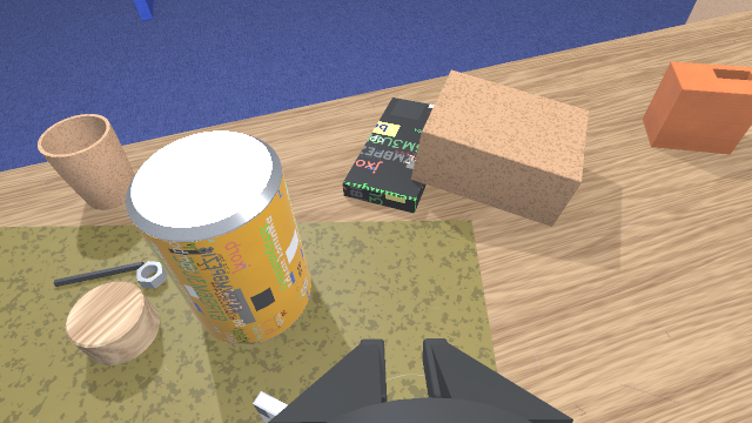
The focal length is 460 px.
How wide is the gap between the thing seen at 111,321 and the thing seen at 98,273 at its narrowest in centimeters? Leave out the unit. 2.5
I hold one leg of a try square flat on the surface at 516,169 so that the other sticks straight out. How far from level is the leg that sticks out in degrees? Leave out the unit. 0
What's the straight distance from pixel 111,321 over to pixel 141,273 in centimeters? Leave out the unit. 4.9
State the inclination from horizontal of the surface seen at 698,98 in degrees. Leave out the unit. 90
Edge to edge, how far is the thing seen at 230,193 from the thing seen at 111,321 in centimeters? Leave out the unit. 2.4
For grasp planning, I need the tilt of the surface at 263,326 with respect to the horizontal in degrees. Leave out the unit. 90
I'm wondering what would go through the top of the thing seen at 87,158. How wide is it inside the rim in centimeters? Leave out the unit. 4.3
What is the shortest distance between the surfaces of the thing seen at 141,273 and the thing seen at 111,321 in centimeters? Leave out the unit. 1.1
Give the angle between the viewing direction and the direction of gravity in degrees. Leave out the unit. 42
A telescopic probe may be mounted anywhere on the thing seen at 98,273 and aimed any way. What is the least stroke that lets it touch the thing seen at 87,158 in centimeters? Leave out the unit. 6.2
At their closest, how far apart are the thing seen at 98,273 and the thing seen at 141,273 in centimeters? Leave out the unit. 0.4
